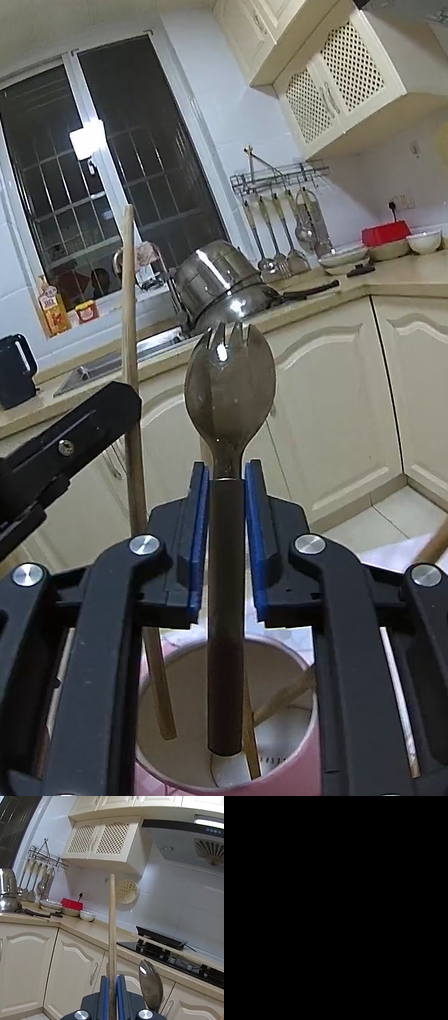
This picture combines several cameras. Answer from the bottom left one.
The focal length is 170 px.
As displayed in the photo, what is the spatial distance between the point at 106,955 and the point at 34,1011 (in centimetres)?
80.0

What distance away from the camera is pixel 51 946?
110.7cm

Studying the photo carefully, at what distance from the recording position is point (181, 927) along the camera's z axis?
1262 mm

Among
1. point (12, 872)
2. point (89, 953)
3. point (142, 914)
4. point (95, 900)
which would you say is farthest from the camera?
point (95, 900)

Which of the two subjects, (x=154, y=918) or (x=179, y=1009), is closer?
(x=179, y=1009)

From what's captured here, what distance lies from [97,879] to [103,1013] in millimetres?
1731

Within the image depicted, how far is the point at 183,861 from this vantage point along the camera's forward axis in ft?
4.329

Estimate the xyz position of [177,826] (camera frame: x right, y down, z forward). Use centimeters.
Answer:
(37.1, -48.9, 88.4)

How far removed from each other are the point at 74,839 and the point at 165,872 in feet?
3.038

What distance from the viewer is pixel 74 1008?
0.960 m

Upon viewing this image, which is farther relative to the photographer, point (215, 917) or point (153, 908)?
point (153, 908)

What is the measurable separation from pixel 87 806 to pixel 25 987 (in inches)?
63.49

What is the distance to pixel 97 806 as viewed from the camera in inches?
53.92

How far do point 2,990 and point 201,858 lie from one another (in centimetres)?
163.1

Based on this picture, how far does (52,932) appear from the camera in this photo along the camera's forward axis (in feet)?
3.592

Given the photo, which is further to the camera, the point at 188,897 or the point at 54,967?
the point at 188,897

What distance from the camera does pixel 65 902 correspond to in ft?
5.534

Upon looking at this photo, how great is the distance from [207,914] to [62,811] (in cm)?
161.9

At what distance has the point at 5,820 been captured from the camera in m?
1.167

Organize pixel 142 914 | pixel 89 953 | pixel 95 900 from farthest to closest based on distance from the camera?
pixel 95 900 > pixel 142 914 > pixel 89 953

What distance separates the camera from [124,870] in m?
1.498

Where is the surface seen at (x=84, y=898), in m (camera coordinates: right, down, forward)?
(-0.289, -0.106, 1.824)

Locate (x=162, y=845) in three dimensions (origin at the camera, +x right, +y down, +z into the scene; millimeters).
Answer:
(373, -481, 1210)
